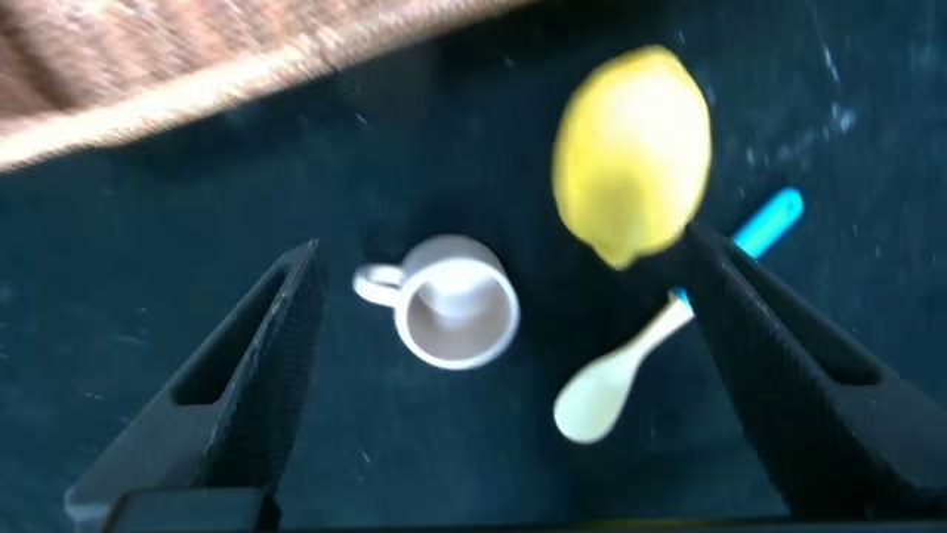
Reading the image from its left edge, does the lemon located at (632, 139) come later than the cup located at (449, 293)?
yes
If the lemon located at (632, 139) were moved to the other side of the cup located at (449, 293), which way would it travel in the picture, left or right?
left
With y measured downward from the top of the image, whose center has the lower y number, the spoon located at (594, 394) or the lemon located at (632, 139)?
the lemon
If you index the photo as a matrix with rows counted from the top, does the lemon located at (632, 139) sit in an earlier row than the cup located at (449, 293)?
yes
